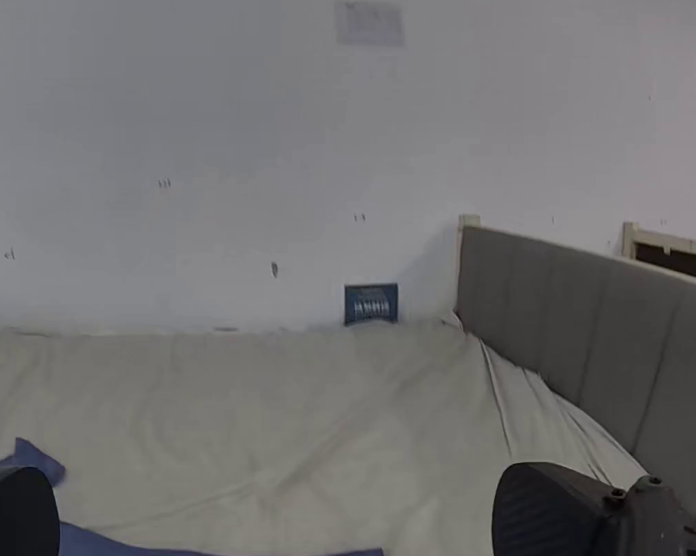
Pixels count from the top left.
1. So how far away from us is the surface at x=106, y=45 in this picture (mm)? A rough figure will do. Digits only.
954
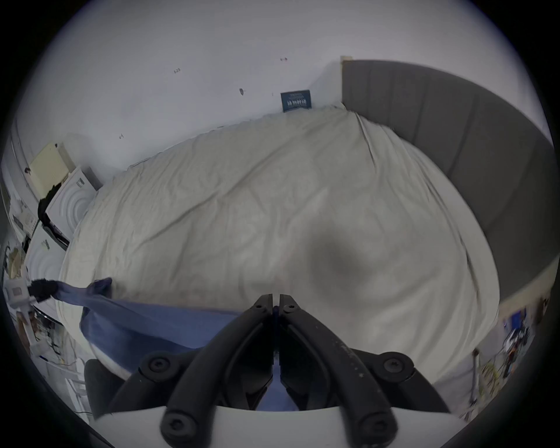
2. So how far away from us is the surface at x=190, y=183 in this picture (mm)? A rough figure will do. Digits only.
447
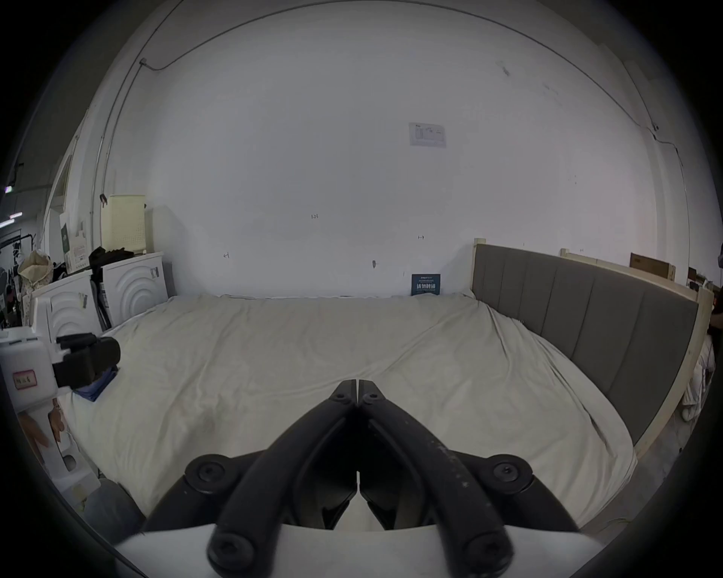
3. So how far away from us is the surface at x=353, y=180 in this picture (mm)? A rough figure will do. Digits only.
1100
